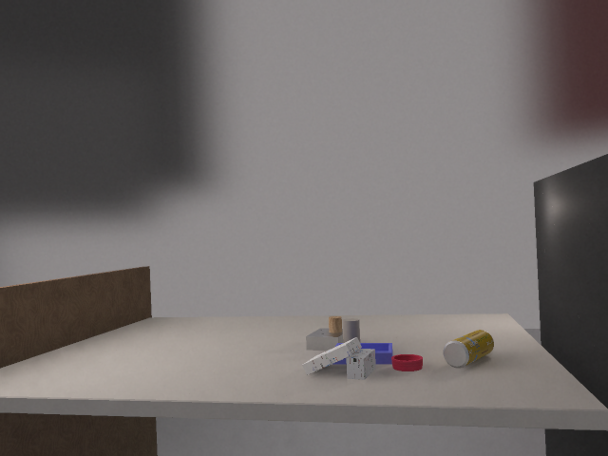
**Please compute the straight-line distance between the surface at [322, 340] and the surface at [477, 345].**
35 cm

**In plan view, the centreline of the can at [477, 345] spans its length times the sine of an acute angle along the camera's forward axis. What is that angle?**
50°

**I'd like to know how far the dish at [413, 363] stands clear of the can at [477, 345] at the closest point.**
4 cm

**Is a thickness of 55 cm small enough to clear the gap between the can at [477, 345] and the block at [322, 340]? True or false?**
False

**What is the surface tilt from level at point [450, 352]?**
90°

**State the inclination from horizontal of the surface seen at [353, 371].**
90°

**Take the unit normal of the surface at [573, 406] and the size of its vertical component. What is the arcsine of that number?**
88°

